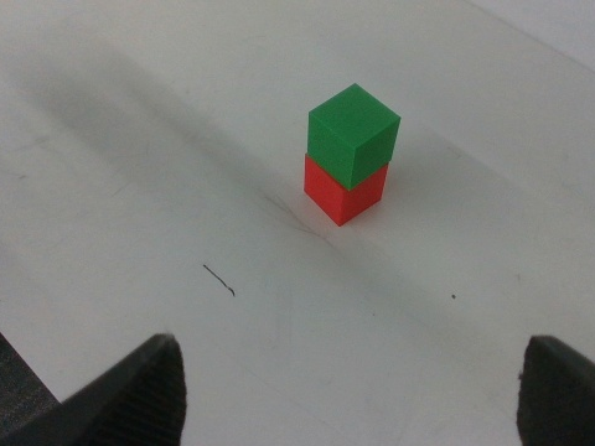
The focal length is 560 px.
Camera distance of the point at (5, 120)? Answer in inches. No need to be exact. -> 21 inches or so.
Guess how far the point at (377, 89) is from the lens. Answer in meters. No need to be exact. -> Approximately 0.59 meters.
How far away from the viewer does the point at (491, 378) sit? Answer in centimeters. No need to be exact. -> Roughly 41 centimeters.
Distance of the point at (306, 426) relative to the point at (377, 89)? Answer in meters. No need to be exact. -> Estimated: 0.35 meters.
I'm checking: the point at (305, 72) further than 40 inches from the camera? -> Nope
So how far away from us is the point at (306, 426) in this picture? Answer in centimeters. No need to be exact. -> 39 centimeters.
